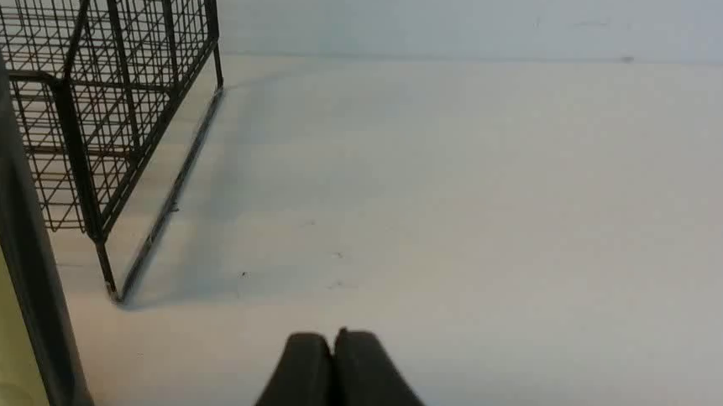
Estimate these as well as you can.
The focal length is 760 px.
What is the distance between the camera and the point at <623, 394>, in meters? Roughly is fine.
Close to 0.32 meters.
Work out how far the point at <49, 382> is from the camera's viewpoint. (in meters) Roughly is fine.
Around 0.25 meters.
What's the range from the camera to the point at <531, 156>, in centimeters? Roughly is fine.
Looks like 48 centimeters.
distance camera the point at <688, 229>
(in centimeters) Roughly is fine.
The point at <688, 229> sits about 42 centimeters away.
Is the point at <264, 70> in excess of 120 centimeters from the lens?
no
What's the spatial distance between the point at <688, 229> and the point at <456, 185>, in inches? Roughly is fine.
Roughly 5 inches.
